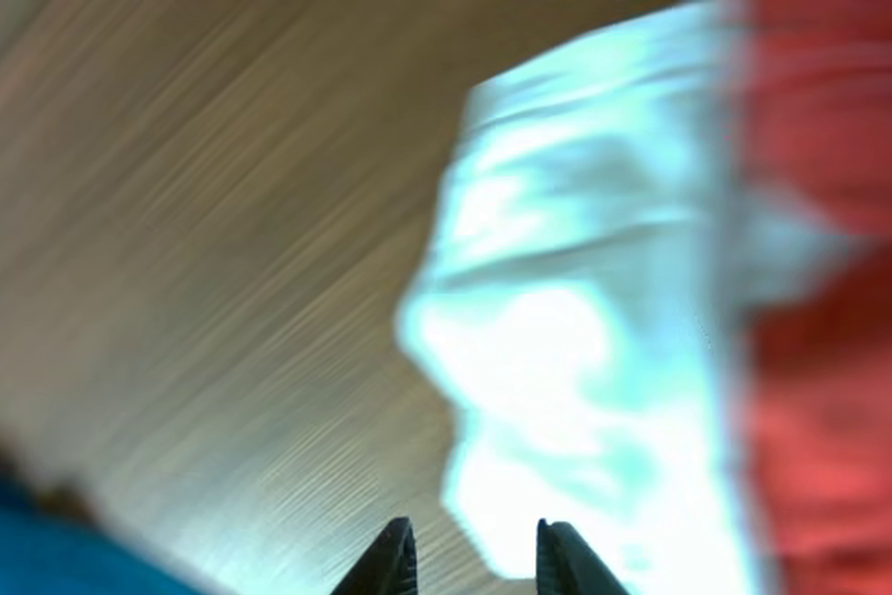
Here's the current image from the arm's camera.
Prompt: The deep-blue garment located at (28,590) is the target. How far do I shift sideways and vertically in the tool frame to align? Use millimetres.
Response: Go 242mm left and 181mm down.

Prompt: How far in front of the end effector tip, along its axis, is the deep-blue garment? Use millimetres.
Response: Looks like 150mm.

